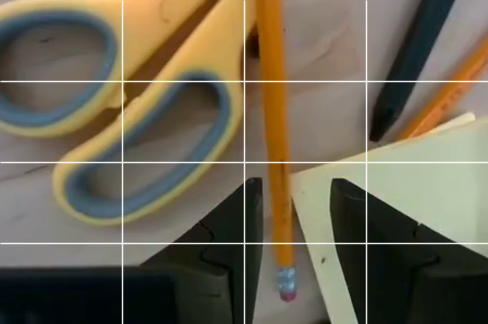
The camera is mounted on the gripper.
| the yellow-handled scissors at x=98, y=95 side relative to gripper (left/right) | left |
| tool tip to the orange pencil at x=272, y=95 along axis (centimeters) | 1.6 |
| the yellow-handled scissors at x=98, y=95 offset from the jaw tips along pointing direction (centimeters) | 0.9 |
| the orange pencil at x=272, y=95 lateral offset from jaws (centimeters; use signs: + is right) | -0.8 |
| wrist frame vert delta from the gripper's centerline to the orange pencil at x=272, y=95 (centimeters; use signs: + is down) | -2.6 |
